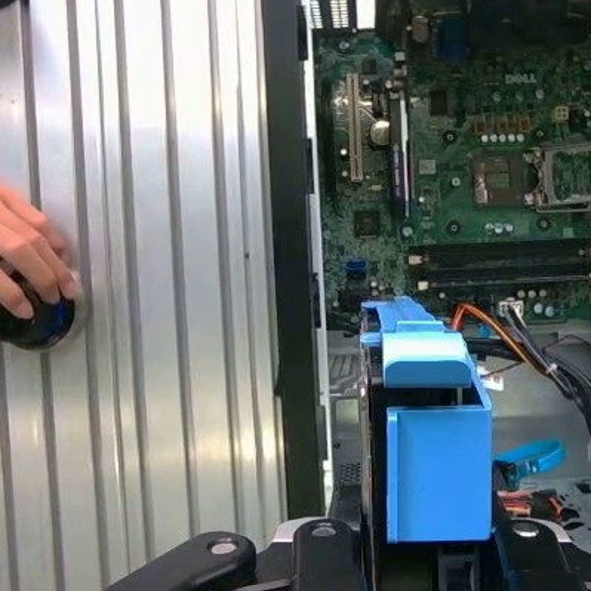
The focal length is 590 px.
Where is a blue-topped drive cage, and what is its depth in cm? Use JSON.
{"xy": [427, 411], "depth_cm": 10.8}
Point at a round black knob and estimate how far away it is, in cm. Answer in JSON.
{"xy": [42, 332], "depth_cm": 46.6}
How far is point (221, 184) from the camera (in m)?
0.504
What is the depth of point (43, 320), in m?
0.461
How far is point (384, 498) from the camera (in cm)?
11.2
